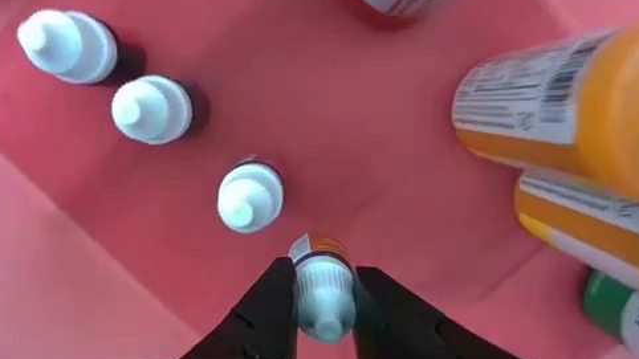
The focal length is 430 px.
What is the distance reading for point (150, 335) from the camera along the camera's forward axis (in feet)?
0.512

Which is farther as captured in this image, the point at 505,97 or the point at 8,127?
the point at 8,127

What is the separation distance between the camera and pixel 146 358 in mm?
158

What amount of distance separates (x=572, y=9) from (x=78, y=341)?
20.8cm

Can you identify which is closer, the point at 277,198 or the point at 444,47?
the point at 277,198

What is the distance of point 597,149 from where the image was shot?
0.078 metres

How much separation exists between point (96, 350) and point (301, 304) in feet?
0.365

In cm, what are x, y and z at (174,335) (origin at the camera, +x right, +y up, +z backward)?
(-5.5, -6.0, -15.6)

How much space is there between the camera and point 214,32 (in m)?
0.140

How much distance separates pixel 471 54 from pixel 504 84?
3.8cm

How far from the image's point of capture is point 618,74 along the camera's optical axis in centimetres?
7.4

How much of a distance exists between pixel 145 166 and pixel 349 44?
8.0cm

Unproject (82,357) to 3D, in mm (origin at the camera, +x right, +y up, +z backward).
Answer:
(-92, -69, -156)

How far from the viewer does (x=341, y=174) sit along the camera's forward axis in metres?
0.150

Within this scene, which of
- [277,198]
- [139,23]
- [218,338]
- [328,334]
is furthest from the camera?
[139,23]

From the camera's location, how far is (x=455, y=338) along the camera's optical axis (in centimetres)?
6.8

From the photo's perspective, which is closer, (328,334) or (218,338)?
(218,338)

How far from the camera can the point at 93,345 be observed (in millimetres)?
156

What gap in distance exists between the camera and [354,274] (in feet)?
0.321

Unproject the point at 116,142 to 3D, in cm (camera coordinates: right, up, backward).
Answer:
(-7.0, 1.3, -14.4)

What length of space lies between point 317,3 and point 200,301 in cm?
11.1

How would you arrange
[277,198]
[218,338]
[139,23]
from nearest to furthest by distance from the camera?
[218,338], [277,198], [139,23]
